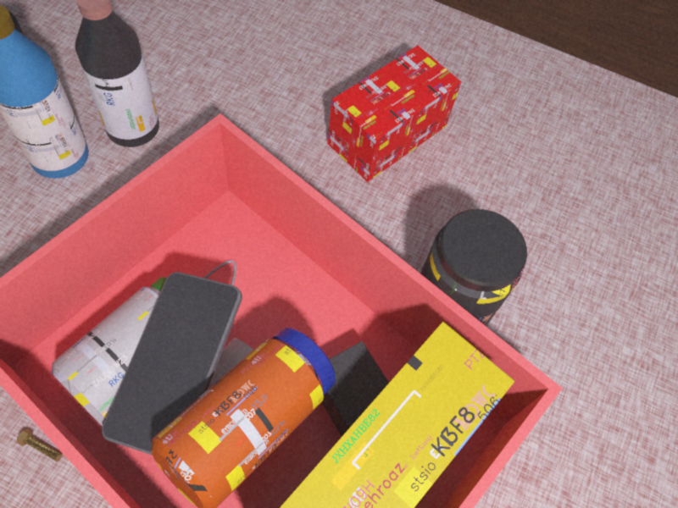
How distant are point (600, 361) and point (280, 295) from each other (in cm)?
33.7

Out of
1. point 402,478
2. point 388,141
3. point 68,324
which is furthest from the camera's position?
point 388,141

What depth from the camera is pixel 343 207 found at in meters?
0.745

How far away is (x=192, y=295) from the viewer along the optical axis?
57.1 centimetres

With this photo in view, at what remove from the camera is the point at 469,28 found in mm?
894

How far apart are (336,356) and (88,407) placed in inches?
8.45

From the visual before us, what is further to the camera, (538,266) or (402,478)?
(538,266)

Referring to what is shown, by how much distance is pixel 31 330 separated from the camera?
0.616 metres

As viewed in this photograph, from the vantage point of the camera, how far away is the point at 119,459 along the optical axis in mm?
597

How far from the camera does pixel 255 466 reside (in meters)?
0.490

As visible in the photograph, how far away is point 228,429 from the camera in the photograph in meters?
0.472

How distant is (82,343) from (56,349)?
0.090 metres

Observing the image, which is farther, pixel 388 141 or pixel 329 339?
pixel 388 141

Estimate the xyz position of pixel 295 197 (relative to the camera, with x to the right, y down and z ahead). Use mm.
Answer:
(-42, -54, 632)

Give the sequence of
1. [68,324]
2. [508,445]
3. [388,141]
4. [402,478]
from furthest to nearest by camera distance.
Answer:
[388,141] → [68,324] → [508,445] → [402,478]

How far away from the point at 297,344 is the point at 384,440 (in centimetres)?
10.1

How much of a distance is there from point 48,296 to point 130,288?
9.0 centimetres

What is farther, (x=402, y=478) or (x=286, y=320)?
(x=286, y=320)

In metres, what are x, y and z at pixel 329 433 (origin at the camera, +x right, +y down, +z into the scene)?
(-0.009, 0.169, 0.623)

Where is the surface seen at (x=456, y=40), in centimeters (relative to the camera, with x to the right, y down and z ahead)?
(15.7, -28.6, 88.2)

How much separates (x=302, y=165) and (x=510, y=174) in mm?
247

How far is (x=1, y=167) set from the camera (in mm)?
735

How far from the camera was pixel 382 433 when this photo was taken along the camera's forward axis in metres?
0.482
